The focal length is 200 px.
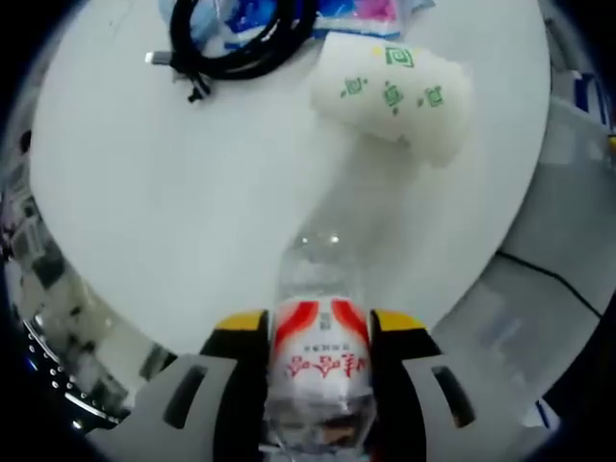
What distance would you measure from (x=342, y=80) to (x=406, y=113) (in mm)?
36

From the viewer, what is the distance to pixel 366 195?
15.7 centimetres

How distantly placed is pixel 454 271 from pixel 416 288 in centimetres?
5.2

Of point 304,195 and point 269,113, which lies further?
point 304,195

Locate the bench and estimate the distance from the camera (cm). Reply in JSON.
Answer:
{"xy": [173, 221], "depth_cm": 16.1}

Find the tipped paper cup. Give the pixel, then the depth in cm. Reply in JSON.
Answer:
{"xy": [392, 92], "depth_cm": 7.9}

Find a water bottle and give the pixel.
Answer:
[317,357]

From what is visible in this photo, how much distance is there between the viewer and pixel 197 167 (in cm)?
14.4

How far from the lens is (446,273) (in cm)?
19.2

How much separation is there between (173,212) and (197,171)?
0.161 feet

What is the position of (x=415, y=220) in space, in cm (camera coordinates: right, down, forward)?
(8.8, -0.5, 16.7)

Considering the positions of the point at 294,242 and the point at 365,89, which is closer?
the point at 365,89

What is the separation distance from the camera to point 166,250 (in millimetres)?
173

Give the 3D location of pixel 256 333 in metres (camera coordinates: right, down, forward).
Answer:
(-0.027, 0.048, 0.080)

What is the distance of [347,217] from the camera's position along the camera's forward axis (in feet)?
0.538

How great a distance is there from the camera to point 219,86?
0.118 metres

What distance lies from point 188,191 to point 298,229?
103mm

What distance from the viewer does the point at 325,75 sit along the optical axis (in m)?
0.082

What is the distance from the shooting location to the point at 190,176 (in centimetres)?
14.6
